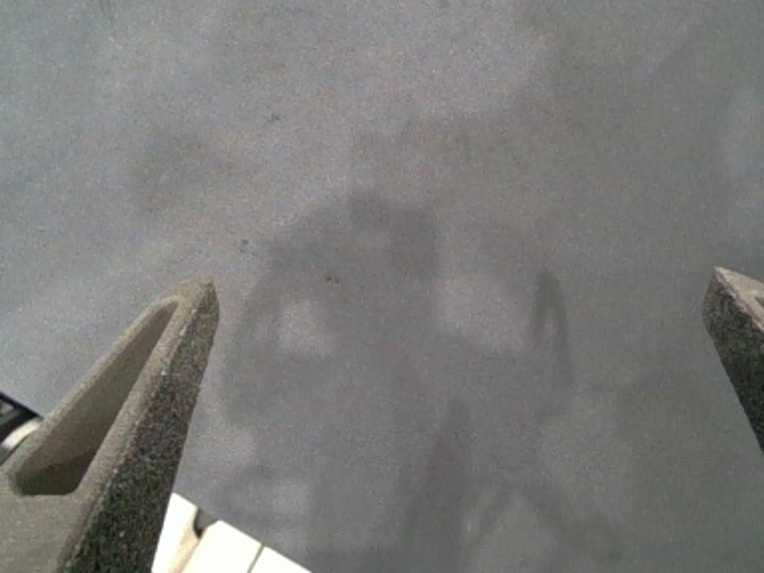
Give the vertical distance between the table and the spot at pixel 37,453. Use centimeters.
Its height is 15.5 cm.

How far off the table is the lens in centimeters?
The camera is at 23.6 cm.

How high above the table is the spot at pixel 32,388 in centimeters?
Its height is 0.0 cm.

